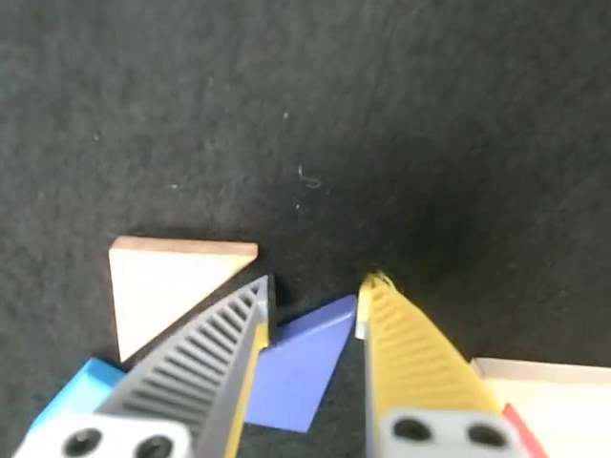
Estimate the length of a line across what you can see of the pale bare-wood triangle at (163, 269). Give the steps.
True size ≈ 2.1 cm
Opposite edges: (138, 237), (193, 307)
Size in pixels = √((193 - 138)² + (307 - 237)²) = 89 px
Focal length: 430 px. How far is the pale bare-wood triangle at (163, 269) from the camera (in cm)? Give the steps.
Depth = focal length · true size / size in pixels = 430 · 2.1 / 89 = 10.1 cm
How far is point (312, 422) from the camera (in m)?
0.14
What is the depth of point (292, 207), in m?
0.10
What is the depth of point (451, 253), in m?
0.11
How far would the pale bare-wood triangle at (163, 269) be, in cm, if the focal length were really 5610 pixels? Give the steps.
Depth = focal length · true size / size in pixels = 5610 · 2.1 / 89 = 132.4 cm
